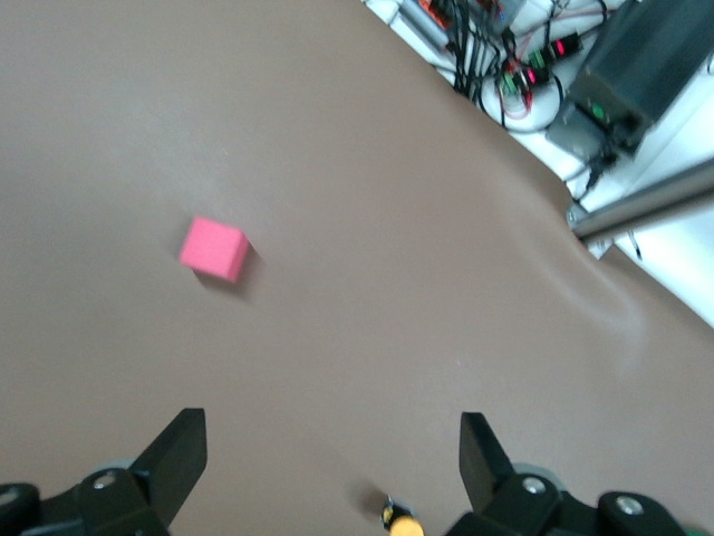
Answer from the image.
Question: Vertically, in the tool's frame, how far is it from the tool tip's line to the pink cube? Use a full sentence.
Answer: In the gripper's frame, the pink cube sits relative to its pointing line, up or down, at 5.8 cm up.

Question: Q: lateral offset of the pink cube from the end effector's fingertips. Use a full sentence.
Answer: Compared with the fingertips, the pink cube sits off to the side by 16.4 cm to the left.

Question: What is the remaining forward travel for the fingers to reach the pink cube? Use a full sentence.
Answer: The pink cube lies ahead of the gripper tips, along the gripper axis, by 35.6 cm.

